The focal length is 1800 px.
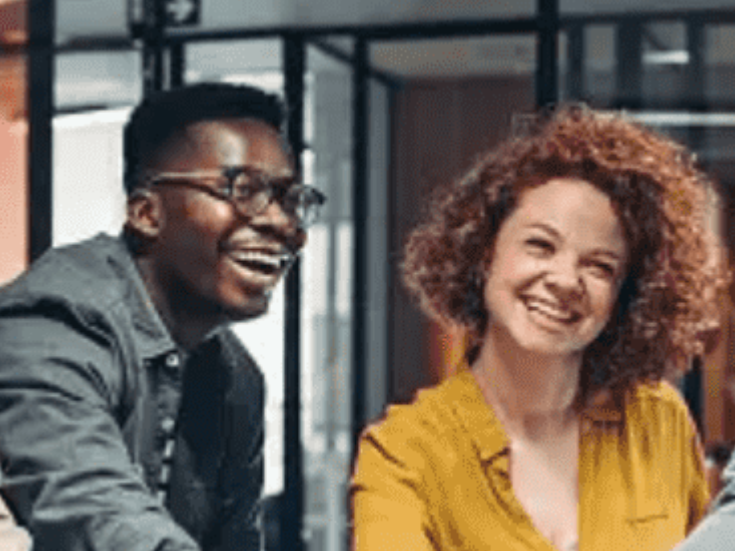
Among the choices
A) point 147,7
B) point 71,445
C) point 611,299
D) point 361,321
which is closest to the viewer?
point 71,445

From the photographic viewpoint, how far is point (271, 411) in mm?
3054

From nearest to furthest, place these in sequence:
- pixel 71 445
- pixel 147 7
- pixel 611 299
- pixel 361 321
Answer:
pixel 71 445
pixel 611 299
pixel 147 7
pixel 361 321

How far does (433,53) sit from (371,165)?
328mm

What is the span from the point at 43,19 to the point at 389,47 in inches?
50.5

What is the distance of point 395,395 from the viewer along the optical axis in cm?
467

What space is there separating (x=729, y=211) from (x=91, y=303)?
196cm

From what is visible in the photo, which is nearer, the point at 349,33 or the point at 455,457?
the point at 455,457

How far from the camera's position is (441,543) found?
254 centimetres

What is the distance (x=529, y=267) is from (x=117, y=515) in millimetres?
763

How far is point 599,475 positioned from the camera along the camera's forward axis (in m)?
2.61

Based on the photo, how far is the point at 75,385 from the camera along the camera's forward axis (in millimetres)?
2256

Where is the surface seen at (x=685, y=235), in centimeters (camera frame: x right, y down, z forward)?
(48, -6, 271)

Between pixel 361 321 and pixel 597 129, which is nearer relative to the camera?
pixel 597 129

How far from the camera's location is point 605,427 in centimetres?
267

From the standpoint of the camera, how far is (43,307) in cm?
236

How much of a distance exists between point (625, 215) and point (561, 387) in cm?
27

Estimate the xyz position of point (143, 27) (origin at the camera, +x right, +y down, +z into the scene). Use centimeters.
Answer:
(-48, -53, 392)

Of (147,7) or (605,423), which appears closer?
(605,423)

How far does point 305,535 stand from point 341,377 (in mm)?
444

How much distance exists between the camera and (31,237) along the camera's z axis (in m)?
3.20

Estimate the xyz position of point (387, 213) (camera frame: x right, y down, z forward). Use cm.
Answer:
(5, -16, 464)

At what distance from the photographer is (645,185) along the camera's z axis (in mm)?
2672
